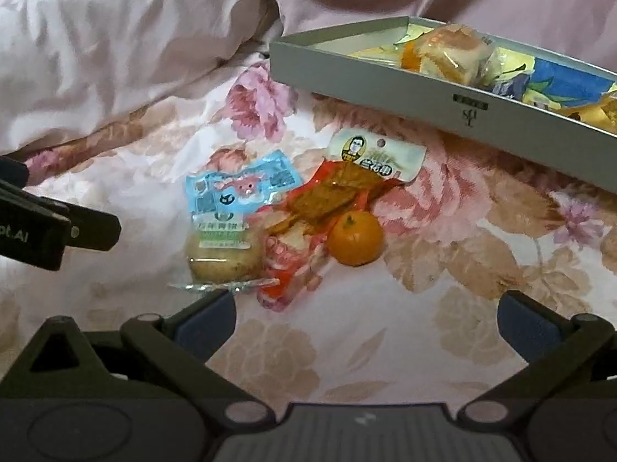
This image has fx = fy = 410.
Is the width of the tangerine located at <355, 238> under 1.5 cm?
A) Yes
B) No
B
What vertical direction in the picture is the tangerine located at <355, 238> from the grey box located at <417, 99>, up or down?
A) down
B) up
A
